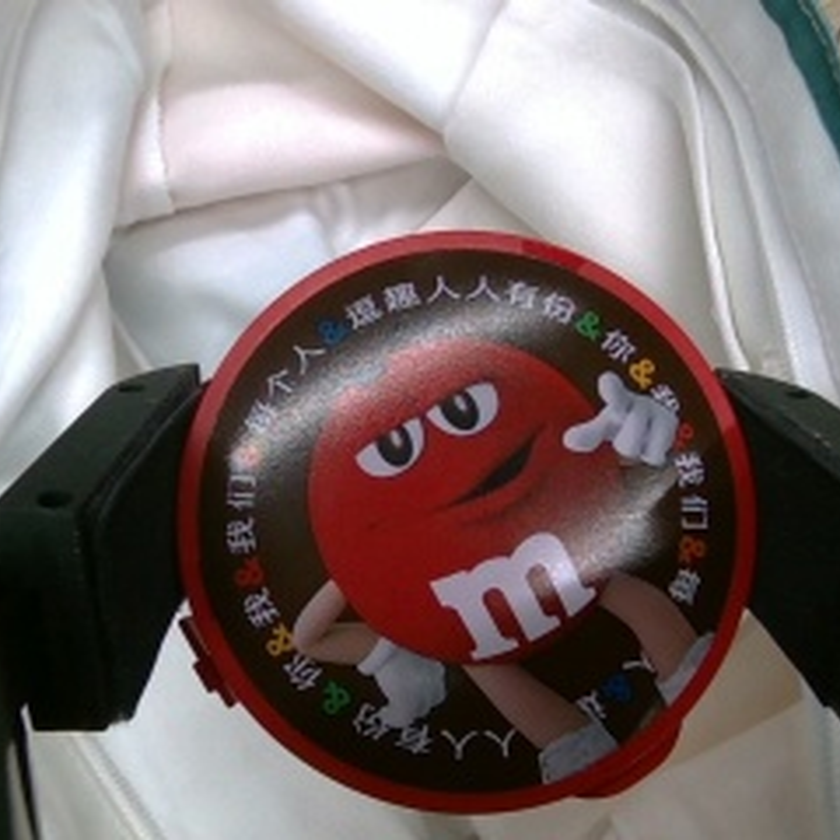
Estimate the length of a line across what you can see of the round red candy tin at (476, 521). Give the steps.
True size ≈ 6.5 cm
Edge pixels: (180, 521), (750, 521)
Size in the image = 750 - 180 = 570 px
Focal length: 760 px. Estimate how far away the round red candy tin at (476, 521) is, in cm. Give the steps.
Distance = focal length * true size / size in the image = 760 * 6.5 / 570 = 8.7 cm
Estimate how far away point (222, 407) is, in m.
0.088
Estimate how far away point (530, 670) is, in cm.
8.2
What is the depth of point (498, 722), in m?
0.081
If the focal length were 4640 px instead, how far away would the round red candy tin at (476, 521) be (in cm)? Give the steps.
Distance = focal length * true size / size in the image = 4640 * 6.5 / 570 = 52.9 cm
